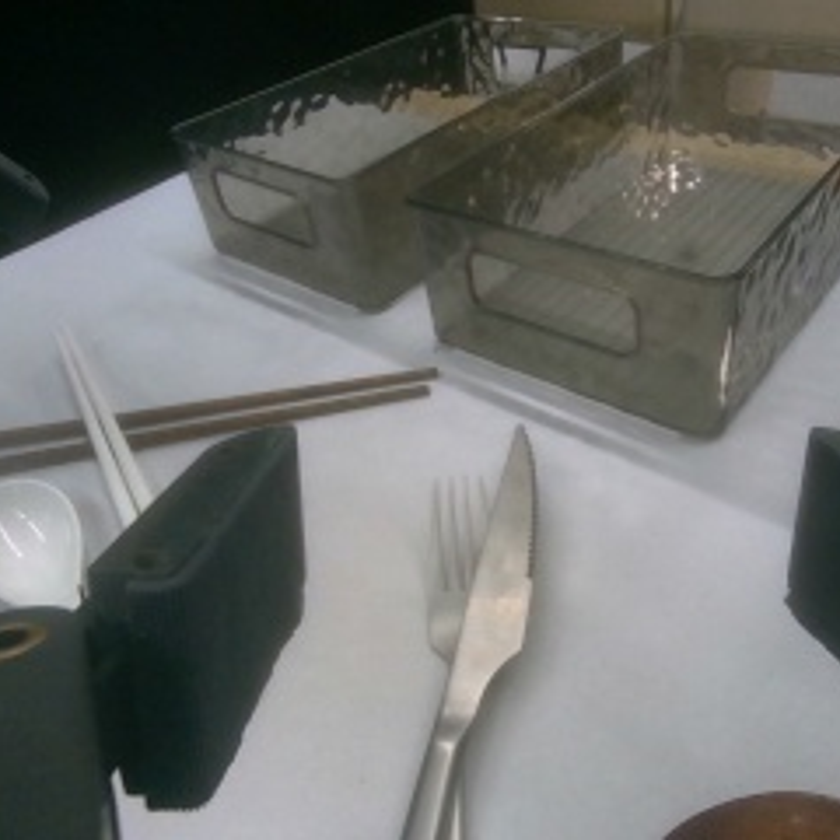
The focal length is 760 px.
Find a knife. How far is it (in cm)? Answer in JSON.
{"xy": [491, 638], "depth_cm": 23.3}
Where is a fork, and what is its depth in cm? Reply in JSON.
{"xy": [460, 498], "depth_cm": 30.1}
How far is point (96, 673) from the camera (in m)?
0.065
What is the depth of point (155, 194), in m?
0.567
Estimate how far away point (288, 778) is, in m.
0.224
